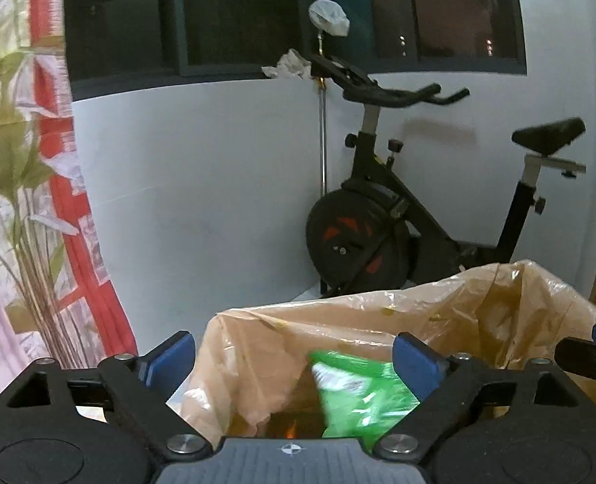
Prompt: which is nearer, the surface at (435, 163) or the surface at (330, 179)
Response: The surface at (435, 163)

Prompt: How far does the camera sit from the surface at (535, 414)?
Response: Around 0.06 m

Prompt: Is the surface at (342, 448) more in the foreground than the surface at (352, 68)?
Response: Yes

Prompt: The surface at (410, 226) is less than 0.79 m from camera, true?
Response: No

